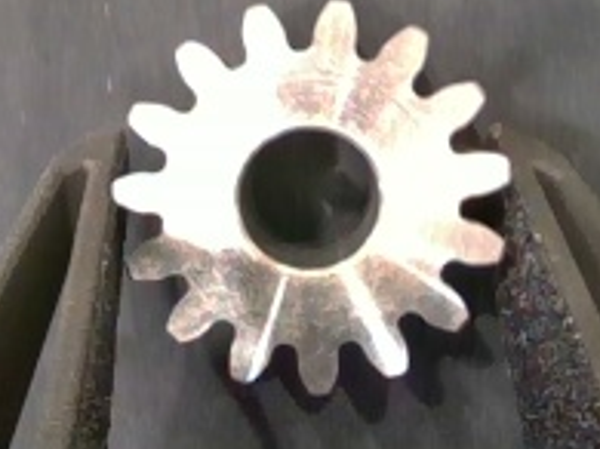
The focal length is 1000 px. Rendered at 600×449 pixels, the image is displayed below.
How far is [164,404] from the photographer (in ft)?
0.445

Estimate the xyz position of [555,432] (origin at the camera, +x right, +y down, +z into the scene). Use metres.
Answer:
(0.024, 0.020, 0.098)

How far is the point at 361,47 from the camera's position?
0.421 ft

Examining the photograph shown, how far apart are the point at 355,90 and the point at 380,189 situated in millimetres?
11

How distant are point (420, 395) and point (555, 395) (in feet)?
0.126

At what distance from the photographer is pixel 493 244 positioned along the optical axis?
11.3 centimetres

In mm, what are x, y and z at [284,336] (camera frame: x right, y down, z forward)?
(-2, 12, 112)

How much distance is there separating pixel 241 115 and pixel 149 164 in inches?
0.93

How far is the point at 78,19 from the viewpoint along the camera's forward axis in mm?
129

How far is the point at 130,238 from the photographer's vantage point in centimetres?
12.9

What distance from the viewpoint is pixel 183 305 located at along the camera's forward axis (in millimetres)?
111

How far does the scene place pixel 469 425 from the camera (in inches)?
5.35

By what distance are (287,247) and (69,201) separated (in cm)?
2.6

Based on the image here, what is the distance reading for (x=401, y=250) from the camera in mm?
112

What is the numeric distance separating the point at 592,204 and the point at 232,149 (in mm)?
39

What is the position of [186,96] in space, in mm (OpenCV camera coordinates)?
(-15, -17, 129)

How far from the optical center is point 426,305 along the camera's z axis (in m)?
0.113

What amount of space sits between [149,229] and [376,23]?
0.039 m
